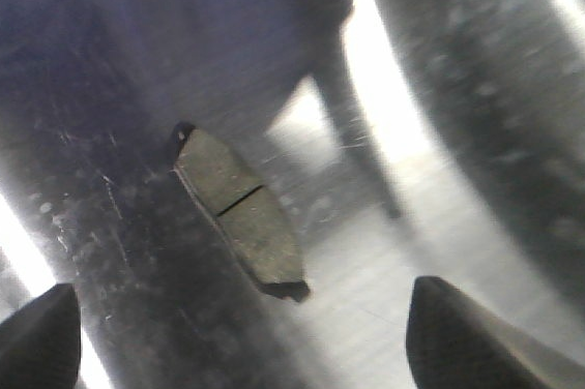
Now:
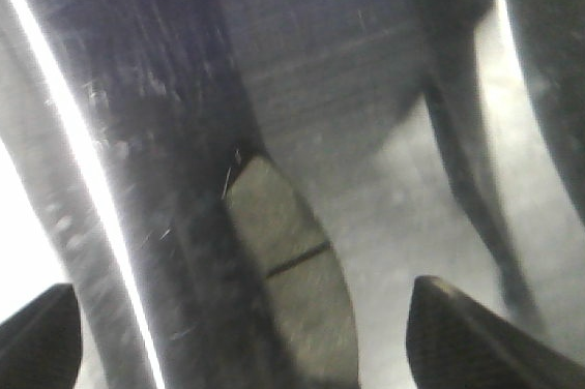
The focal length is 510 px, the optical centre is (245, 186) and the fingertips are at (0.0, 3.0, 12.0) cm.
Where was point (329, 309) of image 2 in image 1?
[273, 230]
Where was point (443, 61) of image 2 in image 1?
[321, 50]
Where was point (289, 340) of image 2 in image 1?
[246, 260]
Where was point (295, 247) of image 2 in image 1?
[238, 190]
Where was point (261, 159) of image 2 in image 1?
[199, 130]
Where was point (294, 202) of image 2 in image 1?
[231, 157]
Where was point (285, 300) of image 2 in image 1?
[236, 230]
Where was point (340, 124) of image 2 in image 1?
[255, 103]
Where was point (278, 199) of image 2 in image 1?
[218, 156]
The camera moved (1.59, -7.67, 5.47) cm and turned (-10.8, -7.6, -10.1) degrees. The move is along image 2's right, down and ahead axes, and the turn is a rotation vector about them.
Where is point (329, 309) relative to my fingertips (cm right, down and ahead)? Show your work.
Same point in image 1: (273, 230)
Lens distortion: small
Corrected for the turn = (273, 230) rotated by (10.8, 7.6, 10.1) degrees = (342, 144)
Disparity in y = 144 - 309 = -165 px
Pixels from centre = 144 - 186 = -42 px
Depth = (focal length * move down - pixels from centre * move ahead) / disparity = (510 * (-7.67) - (-42) * 5.47) / (-165) = (-3911.7 - (-229.74)) / (-165) = -3681.96 / (-165) = 22.3 cm
Right of the camera = (x - centre x) * depth / focal length = (329 - 245) * 22.3 / 510 = 3.7 cm
Down from the camera = (y - centre y) * depth / focal length = (309 - 186) * 22.3 / 510 = 5.4 cm
Offset = (right, down, depth) - fingertips = (3.7, 5.4, 22.3) - (0.0, 3.0, 12.0) = (3.7, 2.4, 10.3) cm
Between the fingers? no
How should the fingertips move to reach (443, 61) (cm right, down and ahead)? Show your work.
Same point in image 1: (321, 50)
Lens distortion: small
Corrected for the turn = (321, 50) rotated by (10.8, 7.6, 10.1) degrees = (434, -42)
Disparity in y = -42 - 61 = -103 px
Pixels from centre = -42 - 186 = -228 px
Depth = (focal length * move down - pixels from centre * move ahead) / disparity = (510 * (-7.67) - (-228) * 5.47) / (-103) = (-3911.7 - (-1247.16)) / (-103) = -2664.54 / (-103) = 25.9 cm
Right of the camera = (x - centre x) * depth / focal length = (443 - 245) * 25.9 / 510 = 10.1 cm
Down from the camera = (y - centre y) * depth / focal length = (61 - 186) * 25.9 / 510 = -6.3 cm
Offset = (right, down, depth) - fingertips = (10.1, -6.3, 25.9) - (0.0, 3.0, 12.0) = (10.1, -9.3, 13.9) cm
Between the fingers? no
